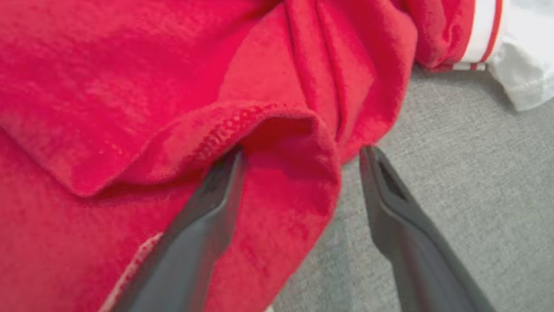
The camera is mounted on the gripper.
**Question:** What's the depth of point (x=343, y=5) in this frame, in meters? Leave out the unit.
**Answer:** 0.122

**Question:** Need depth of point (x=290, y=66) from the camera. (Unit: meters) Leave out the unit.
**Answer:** 0.118

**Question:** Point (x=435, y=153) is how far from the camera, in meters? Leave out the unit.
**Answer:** 0.147

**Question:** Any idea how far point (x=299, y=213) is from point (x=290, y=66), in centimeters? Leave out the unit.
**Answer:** 5.3

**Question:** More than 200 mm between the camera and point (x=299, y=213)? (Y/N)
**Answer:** N

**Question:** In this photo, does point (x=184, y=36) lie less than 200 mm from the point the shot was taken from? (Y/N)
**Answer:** Y

